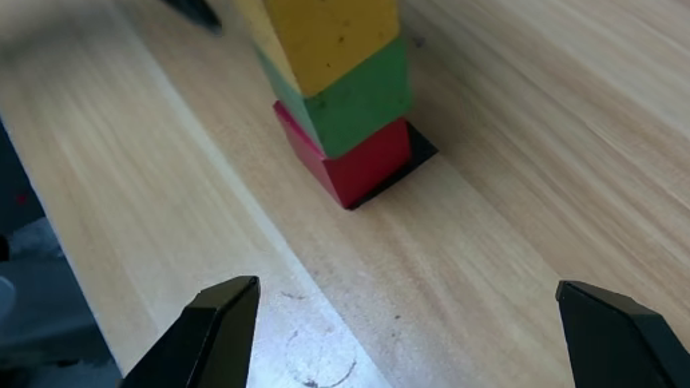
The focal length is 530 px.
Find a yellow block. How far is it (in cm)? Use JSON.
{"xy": [320, 11], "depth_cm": 14.5}
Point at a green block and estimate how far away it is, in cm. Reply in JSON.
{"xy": [369, 97], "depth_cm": 18.3}
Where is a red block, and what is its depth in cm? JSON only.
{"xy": [352, 174], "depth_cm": 21.9}
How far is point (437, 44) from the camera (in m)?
0.265
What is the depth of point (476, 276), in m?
0.213
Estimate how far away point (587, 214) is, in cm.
21.5
